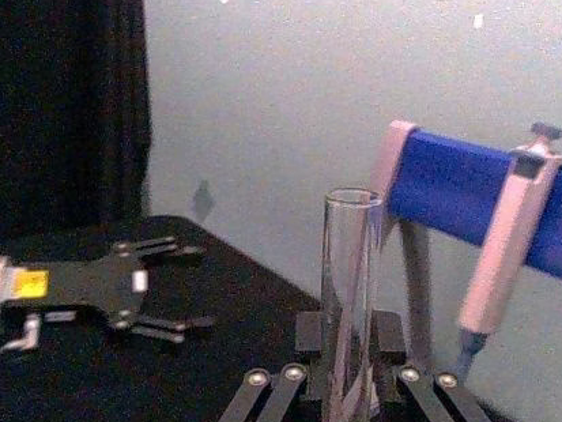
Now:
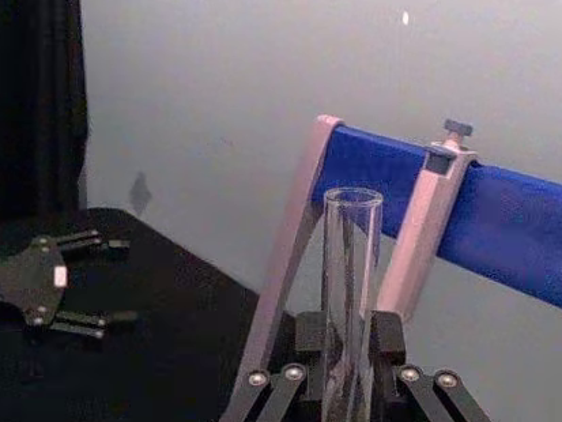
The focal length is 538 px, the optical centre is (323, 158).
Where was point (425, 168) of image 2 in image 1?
[512, 173]
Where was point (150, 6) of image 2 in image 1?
[213, 16]
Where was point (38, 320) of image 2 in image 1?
[121, 324]
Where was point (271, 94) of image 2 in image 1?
[336, 101]
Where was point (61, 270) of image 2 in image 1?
[141, 275]
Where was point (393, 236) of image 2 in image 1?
[479, 241]
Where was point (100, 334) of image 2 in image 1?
[178, 339]
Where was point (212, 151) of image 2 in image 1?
[276, 158]
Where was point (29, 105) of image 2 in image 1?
[96, 115]
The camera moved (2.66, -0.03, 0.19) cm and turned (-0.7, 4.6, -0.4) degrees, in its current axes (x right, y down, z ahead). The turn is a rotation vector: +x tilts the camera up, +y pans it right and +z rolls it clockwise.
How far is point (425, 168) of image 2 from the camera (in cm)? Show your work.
Same point in image 1: (512, 173)
Lens distortion: small
With the camera's turn undone = (512, 173) rotated by (0.7, -4.6, 0.4) degrees = (465, 167)
Shift in x = 465 - 425 = 40 px
Pixels from centre = 465 - 323 = 142 px
Depth = (focal length * move right - pixels from centre * move ahead) / shift = (538 * 2.66 - 142 * 0.19) / 40 = (1431.08 - 26.98) / 40 = 1404.1 / 40 = 35.1 cm
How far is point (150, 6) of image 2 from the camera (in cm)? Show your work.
Same point in image 1: (213, 16)
Lens distortion: small
With the camera's turn undone = (213, 16) rotated by (0.7, -4.6, 0.4) degrees = (168, 5)
Shift in x = 168 - 150 = 18 px
Pixels from centre = 168 - 323 = -155 px
Depth = (focal length * move right - pixels from centre * move ahead) / shift = (538 * 2.66 - (-155) * 0.19) / 18 = (1431.08 - (-29.45)) / 18 = 1460.53 / 18 = 81.1 cm
